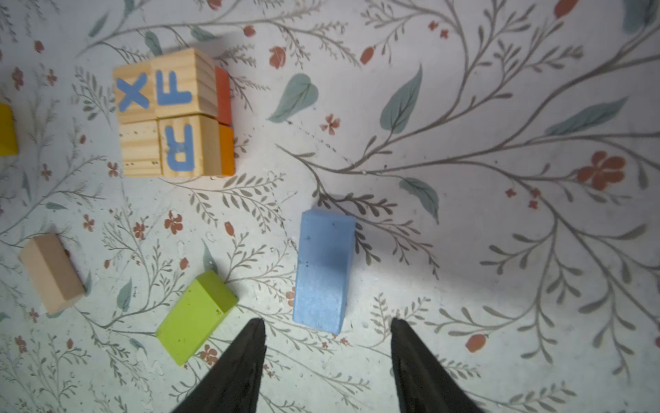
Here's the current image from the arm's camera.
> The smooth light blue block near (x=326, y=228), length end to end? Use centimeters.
Probably 6.2 cm.
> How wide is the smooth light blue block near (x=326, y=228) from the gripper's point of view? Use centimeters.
Looks like 2.9 cm.
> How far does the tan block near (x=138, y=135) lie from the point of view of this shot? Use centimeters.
About 13.1 cm from the camera.
